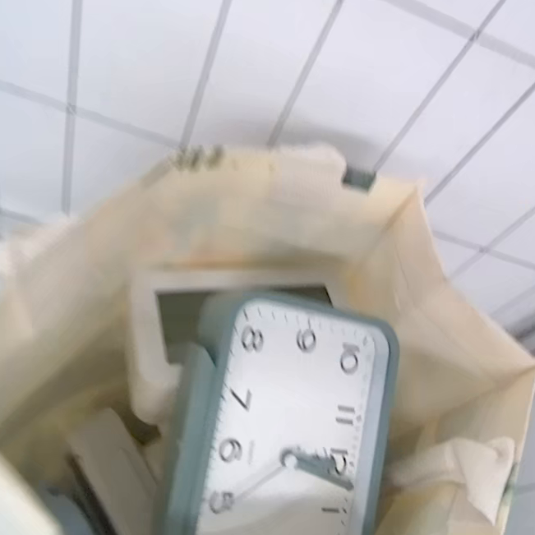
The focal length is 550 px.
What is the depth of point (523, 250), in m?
0.464
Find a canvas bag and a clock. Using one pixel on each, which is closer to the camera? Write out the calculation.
Canvas bag: pixel (225, 205), depth ≈ 29.7 cm
Clock: pixel (291, 366), depth ≈ 26.7 cm
Depths: 26.7 < 29.7
Answer: clock
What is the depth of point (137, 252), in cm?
29.5
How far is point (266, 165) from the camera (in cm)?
28.5
